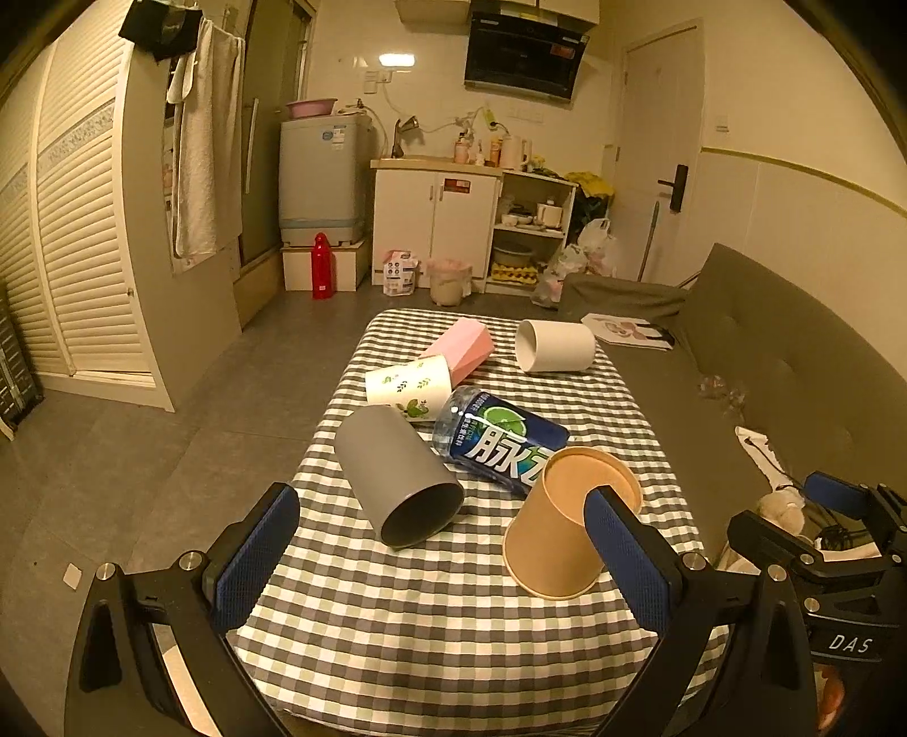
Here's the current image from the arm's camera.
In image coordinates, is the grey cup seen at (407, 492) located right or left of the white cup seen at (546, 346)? left
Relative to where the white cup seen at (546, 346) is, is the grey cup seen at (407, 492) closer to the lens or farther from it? closer
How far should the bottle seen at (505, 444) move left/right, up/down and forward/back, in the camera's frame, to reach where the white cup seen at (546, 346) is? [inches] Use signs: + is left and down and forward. -3, -4, 6
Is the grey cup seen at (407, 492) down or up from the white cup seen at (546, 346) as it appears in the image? down
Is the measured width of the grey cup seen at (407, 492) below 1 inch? nope
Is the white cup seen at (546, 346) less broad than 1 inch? nope
